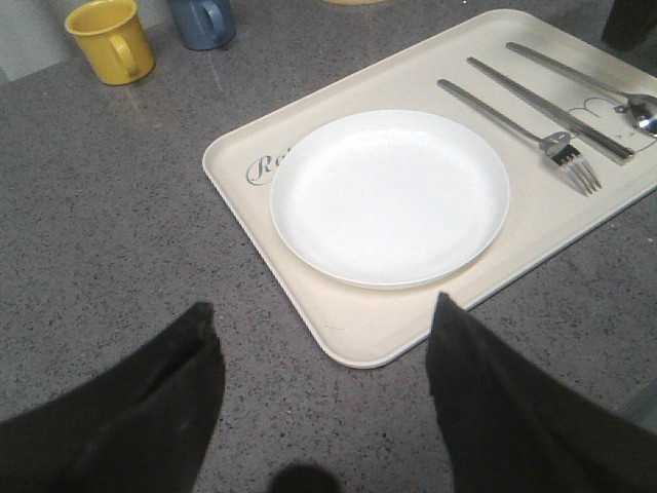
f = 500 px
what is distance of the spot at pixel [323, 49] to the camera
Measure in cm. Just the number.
56.6
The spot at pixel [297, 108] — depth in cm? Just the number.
48.9
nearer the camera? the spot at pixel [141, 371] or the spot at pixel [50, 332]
spot at pixel [141, 371]
